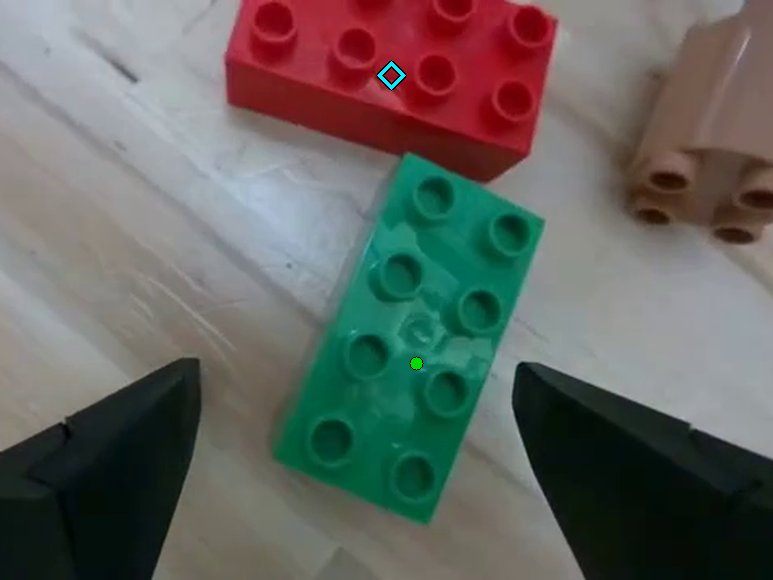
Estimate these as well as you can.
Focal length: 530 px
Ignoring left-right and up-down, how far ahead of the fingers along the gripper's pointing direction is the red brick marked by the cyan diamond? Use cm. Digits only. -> 0.6
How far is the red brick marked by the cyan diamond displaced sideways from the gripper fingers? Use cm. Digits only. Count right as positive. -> 0.4
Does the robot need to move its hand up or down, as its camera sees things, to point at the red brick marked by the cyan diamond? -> up
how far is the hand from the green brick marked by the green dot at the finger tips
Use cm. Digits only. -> 2.1
